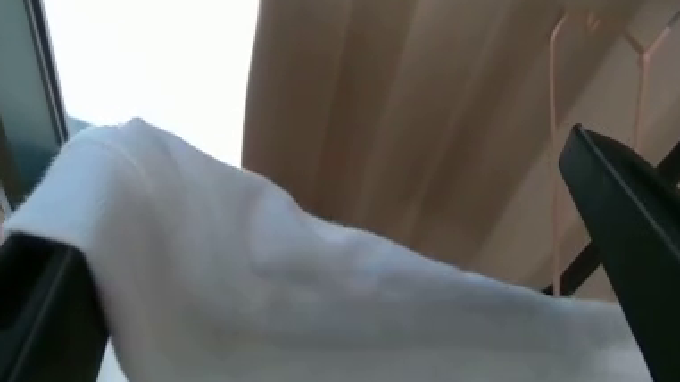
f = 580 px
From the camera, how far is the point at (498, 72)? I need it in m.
0.706 m.
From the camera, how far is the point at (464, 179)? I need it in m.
0.852 m.
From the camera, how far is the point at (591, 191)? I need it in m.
0.172 m.
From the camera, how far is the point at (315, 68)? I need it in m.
0.806 m.
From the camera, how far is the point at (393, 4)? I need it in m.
0.677 m.
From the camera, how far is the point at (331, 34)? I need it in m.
0.763 m.
